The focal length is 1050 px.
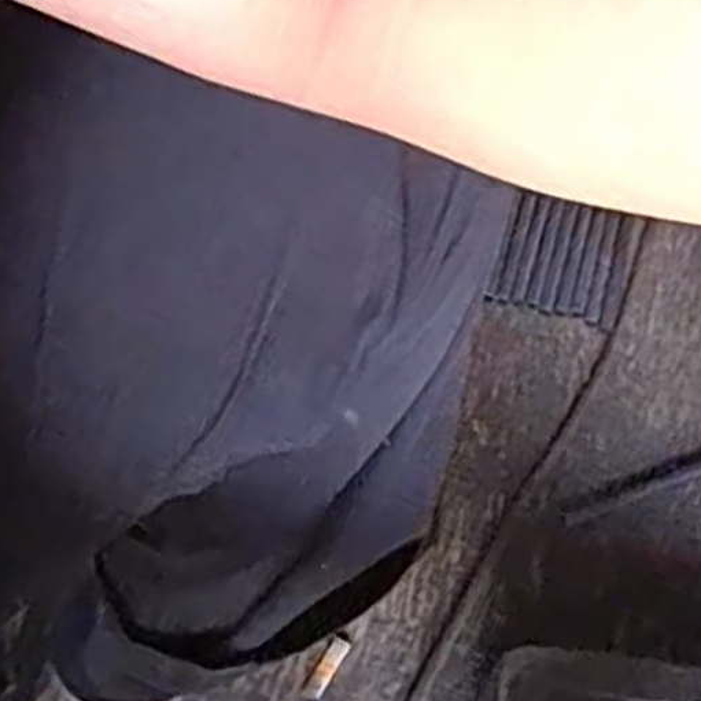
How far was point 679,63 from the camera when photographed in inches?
9.15

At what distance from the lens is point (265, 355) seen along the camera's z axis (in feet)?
1.207

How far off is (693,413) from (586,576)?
0.164 metres

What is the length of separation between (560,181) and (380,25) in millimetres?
62

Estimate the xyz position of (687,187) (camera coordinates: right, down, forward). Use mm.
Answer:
(82, -40, 253)

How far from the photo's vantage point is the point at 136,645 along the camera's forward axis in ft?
1.812

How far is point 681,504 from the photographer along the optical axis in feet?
2.437

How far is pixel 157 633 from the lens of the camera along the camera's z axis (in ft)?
1.793

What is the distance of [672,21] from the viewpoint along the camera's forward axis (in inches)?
9.00

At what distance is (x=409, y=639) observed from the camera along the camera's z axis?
678 millimetres

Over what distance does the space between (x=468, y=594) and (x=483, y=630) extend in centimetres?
2.6

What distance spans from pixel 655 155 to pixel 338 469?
0.250m

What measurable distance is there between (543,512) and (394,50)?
0.526 m

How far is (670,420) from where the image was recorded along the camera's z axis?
784mm

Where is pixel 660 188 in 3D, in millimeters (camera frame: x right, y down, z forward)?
(77, -40, 257)

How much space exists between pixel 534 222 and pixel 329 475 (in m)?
0.461

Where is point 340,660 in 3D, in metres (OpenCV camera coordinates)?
(-0.006, 0.199, 0.671)

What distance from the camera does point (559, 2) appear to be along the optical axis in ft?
0.789
